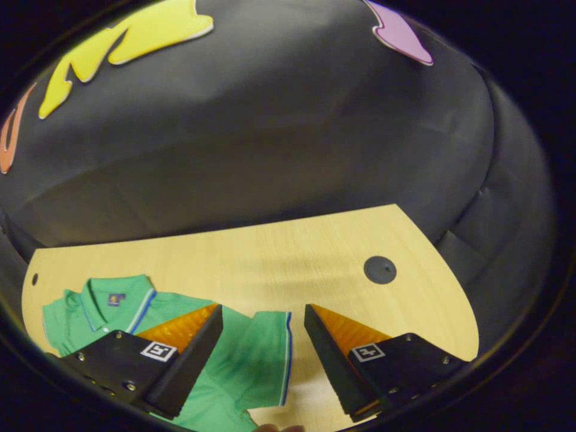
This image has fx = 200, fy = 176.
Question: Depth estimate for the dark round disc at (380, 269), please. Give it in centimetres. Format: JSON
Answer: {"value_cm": 26.0}

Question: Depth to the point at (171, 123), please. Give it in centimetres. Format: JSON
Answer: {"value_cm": 16.8}

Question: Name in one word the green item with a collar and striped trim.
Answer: Shirt

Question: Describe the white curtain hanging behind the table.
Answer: The hanging material behind the table is black, not white.

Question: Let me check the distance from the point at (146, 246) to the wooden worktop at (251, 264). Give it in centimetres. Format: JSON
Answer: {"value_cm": 20.2}

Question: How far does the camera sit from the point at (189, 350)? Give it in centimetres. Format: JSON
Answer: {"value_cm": 6.4}

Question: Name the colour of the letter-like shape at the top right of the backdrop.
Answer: It is pinkish purple.

